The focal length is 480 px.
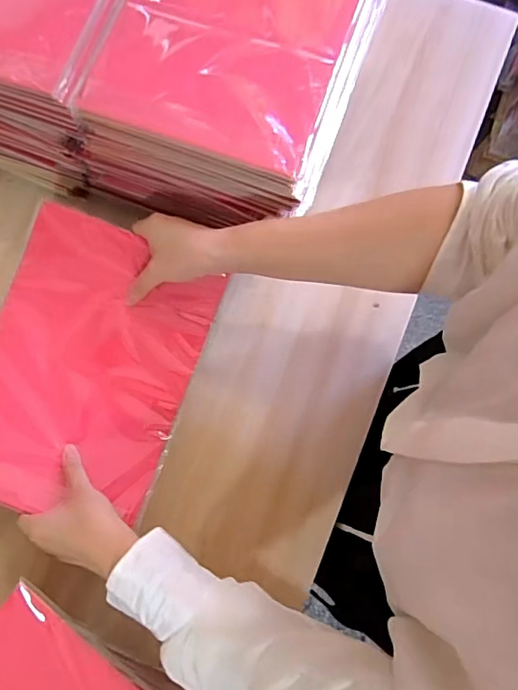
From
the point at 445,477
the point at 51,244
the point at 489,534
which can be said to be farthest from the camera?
the point at 51,244

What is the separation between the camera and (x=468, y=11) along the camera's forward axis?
0.724 meters

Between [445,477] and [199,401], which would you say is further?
[199,401]

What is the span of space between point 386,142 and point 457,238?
327 mm

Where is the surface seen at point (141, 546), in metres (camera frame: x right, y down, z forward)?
(-0.097, 0.161, 0.370)

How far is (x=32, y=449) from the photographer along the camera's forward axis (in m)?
0.439

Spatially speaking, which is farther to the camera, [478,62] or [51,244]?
[478,62]

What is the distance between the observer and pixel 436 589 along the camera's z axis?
283mm

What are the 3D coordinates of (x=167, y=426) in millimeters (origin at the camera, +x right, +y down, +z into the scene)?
(-99, 84, 480)

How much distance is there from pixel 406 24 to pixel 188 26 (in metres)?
0.374

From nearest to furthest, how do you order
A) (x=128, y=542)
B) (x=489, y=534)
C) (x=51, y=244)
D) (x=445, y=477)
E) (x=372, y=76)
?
(x=489, y=534)
(x=445, y=477)
(x=128, y=542)
(x=51, y=244)
(x=372, y=76)

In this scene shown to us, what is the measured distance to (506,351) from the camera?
0.317 meters

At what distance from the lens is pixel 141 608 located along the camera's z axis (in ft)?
1.154

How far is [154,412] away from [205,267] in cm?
15.5

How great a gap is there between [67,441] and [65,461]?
23 mm

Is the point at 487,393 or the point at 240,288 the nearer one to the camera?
the point at 487,393

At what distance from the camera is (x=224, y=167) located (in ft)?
1.474

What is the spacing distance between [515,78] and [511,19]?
1028 millimetres

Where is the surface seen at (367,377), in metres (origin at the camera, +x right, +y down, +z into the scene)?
(0.113, 0.038, 0.575)

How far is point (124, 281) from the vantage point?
0.484 metres

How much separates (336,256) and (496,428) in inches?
7.69

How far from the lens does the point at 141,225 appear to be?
0.475 m

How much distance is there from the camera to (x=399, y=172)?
0.644 meters
